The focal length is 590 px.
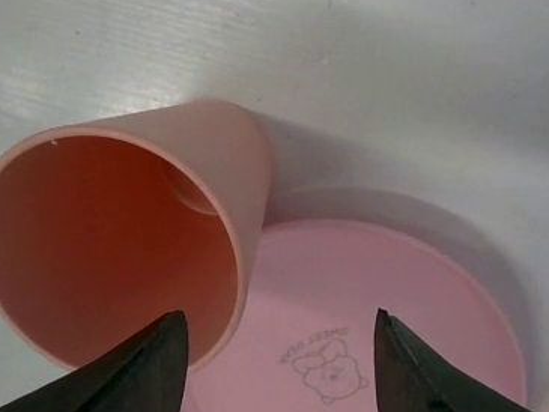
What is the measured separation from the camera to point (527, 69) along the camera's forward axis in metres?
0.26

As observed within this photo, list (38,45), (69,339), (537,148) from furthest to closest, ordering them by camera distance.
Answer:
(38,45), (537,148), (69,339)

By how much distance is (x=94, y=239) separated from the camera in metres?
0.24

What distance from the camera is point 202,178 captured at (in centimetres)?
16.6

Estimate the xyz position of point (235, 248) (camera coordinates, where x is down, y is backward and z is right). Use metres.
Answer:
(0.013, -0.171, -0.011)

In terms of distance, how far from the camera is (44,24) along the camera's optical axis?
0.957ft

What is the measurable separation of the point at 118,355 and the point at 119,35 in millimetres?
212

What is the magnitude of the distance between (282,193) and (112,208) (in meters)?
0.09

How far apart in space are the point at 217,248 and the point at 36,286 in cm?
8.6

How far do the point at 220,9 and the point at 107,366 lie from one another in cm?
20.8

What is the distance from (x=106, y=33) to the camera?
288 millimetres

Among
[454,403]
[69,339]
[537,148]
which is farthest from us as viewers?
[537,148]

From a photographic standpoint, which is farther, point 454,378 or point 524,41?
point 524,41

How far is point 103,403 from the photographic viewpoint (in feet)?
0.29

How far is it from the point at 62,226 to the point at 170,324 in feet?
0.34

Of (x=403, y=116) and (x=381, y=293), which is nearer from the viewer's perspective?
(x=403, y=116)

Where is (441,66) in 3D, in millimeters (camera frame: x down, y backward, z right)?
(-62, -267, 75)

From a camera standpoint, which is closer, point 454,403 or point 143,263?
point 454,403

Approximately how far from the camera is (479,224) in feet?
0.94

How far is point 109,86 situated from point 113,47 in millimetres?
19

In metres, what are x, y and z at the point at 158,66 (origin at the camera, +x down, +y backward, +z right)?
(-0.066, -0.289, -0.055)

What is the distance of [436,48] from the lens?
0.27 metres

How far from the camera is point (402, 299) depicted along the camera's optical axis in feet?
0.99
